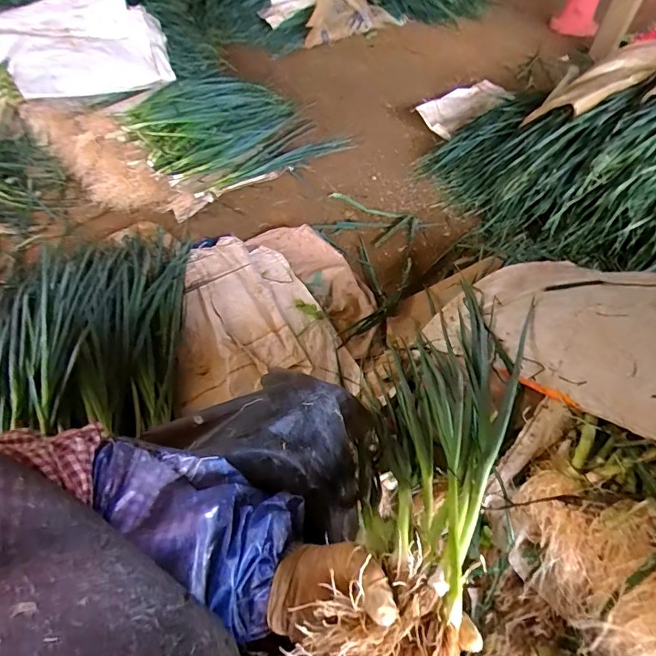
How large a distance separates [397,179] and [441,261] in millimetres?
430

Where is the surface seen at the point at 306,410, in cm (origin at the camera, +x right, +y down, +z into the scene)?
(-2.4, 9.2, 45.6)

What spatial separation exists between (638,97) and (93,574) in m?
1.596

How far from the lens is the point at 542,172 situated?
1.195m

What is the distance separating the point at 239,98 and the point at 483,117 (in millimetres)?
911

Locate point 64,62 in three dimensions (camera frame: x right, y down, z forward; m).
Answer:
(-0.840, -0.845, 1.303)

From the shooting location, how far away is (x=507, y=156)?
1298mm

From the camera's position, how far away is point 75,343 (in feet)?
2.575

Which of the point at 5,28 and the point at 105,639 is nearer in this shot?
the point at 105,639

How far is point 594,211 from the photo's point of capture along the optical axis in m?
1.131

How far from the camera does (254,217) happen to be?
131.0 centimetres

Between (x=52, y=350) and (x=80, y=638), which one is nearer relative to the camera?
(x=80, y=638)

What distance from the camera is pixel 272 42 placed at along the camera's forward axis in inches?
79.05

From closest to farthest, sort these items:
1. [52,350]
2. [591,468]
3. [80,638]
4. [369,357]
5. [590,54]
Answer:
[80,638], [591,468], [52,350], [369,357], [590,54]

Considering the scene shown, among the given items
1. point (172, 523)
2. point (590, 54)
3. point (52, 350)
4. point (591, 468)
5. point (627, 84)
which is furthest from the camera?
point (590, 54)

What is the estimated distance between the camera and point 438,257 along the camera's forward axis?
1.204 m

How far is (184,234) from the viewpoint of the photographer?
3.907 ft

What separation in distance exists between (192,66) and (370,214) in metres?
0.999

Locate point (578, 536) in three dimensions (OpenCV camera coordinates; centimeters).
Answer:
(28.3, 23.6, 46.2)

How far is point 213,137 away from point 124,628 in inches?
60.89

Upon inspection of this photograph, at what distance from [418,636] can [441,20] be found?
2.688 meters

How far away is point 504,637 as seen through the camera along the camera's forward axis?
491 millimetres

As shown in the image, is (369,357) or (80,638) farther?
(369,357)
